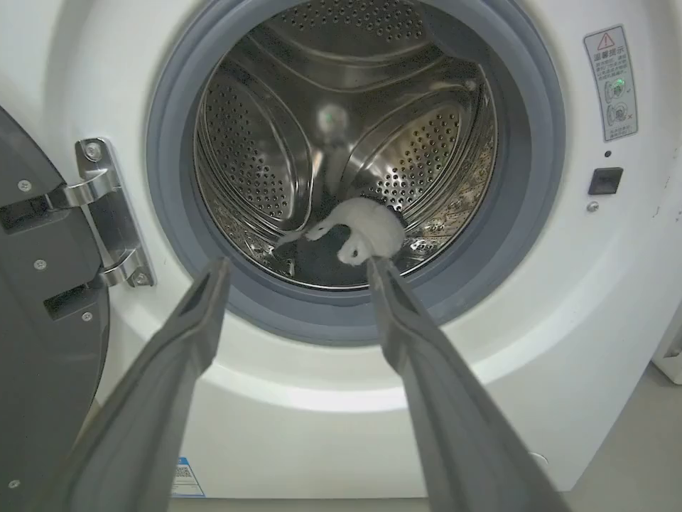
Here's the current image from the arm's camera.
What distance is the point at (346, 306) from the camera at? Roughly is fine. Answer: 16 inches
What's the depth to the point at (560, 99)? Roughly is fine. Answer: 10 inches
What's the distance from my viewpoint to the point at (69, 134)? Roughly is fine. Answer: 10 inches
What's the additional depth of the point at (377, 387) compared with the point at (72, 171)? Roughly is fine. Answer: 6 inches
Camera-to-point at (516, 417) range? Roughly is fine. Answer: 16 inches
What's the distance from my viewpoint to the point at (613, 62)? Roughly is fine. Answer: 10 inches
